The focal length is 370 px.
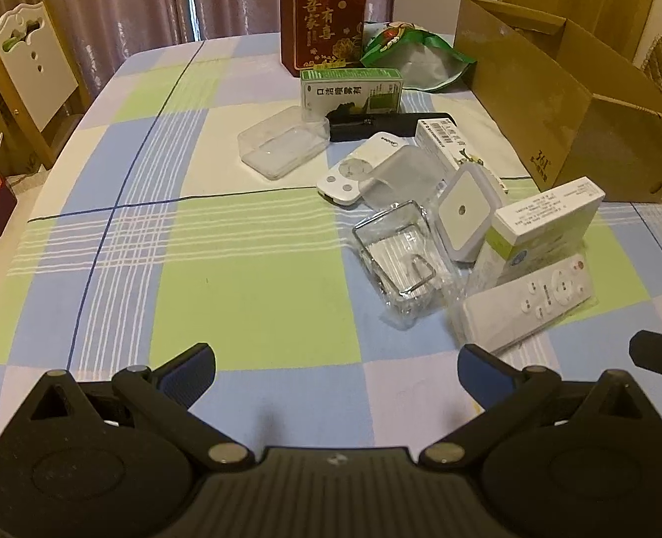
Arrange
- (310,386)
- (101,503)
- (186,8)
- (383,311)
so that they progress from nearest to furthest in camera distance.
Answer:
1. (101,503)
2. (310,386)
3. (383,311)
4. (186,8)

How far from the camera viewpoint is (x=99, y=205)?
0.312 metres

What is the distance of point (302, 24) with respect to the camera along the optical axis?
0.390m

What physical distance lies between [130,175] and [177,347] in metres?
0.212

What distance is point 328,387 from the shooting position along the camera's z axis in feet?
0.714

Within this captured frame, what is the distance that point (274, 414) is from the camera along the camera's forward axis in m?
0.207

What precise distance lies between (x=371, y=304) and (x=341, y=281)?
2.8 centimetres

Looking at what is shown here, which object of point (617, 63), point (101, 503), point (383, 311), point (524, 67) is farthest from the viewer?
point (617, 63)

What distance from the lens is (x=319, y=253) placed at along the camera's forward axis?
279 millimetres

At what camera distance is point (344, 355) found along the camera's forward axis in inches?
9.08

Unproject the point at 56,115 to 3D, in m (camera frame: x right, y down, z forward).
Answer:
(-0.949, -0.516, 0.930)

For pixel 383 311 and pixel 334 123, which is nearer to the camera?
pixel 383 311

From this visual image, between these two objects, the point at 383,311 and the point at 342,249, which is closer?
the point at 383,311

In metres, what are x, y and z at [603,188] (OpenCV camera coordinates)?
(0.287, -0.082, 0.306)

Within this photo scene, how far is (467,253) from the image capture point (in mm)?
256

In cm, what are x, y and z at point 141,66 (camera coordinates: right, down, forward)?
(-32.6, -34.3, 50.3)

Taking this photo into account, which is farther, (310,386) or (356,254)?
(356,254)

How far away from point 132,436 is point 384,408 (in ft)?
0.568

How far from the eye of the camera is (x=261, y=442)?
0.645 feet

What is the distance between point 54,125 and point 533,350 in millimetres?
1384

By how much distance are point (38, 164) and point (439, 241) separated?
108.9 centimetres

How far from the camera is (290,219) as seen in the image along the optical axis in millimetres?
300

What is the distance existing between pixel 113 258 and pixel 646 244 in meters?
0.521
